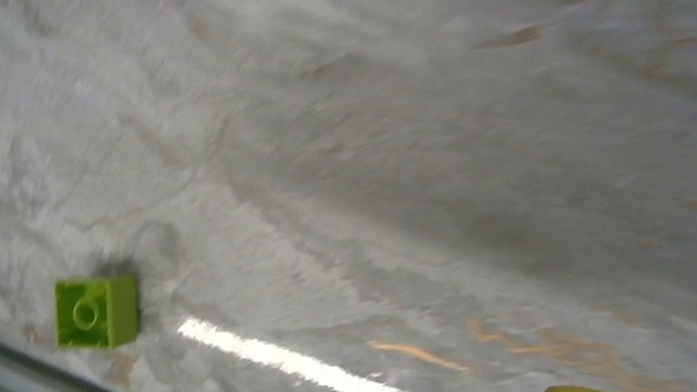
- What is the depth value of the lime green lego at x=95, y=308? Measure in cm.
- about 23.9 centimetres
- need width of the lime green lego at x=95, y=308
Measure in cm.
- about 3.7 centimetres
